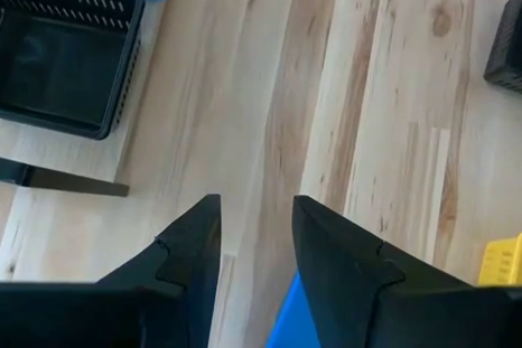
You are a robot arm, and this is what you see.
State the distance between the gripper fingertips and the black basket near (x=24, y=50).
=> Approx. 32.9 centimeters.
